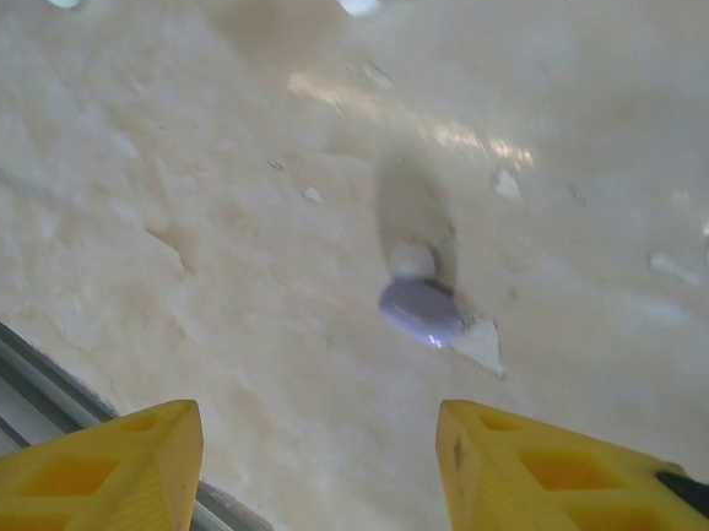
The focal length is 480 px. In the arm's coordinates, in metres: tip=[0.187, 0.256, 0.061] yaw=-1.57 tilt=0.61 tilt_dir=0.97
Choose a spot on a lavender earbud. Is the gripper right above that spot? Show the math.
Lavender earbud: pixel (421, 308)
Spot straight below the gripper: (407, 347)
Offset right in the image: about 0.007 m
Offset up in the image: about 0.015 m
Image right, in the arm's axes = (cos(yaw), sin(yaw)) = (cos(-1.57), sin(-1.57)) = (0.001, -1.000)
Image up, in the arm's axes = (-sin(yaw), cos(yaw)) = (1.000, 0.001)
Move = offset right * image right + offset up * image up = 0.007 * (0.001, -1.000) + 0.015 * (1.000, 0.001) = (0.015, -0.007) m
New position = tip + move = (0.187, 0.256) + (0.015, -0.007) = (0.202, 0.249) m
Length of the move = sqrt(0.015^2 + (-0.007)^2) = 0.017 m
Lined up (within 0.02 m)? 0.017 < 0.02, so yes
